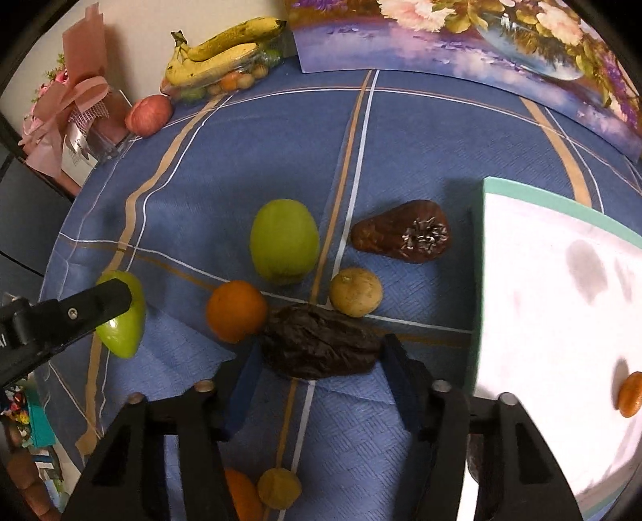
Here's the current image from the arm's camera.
Operator: Would a 12 millimeters slot accommodate the wrinkled dark dried fruit at pixel 413,232 widthwise?
1. Yes
2. No
Robot: 2
Operator: Distance of the small orange fruit at pixel 237,308 relative to the wrinkled dark dried fruit at pixel 413,232?
1. 193 millimeters
2. 388 millimeters
3. 96 millimeters
Robot: 3
